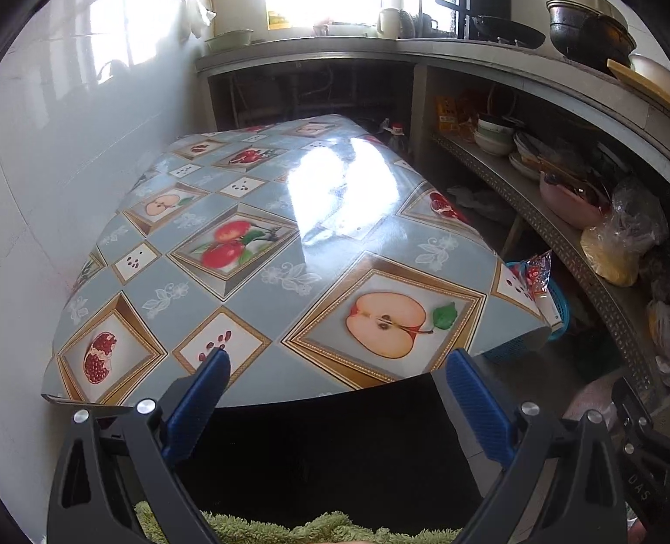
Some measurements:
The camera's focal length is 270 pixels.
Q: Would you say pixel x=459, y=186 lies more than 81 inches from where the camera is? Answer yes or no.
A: no
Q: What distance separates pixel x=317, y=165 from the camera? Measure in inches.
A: ~17.6 inches
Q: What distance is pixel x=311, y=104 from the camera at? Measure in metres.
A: ~1.360 metres
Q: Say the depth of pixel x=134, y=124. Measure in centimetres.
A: ~46.8 centimetres
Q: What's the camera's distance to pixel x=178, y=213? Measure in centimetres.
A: ~36.6 centimetres
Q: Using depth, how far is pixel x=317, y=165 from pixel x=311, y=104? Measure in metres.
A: ~1.223 metres
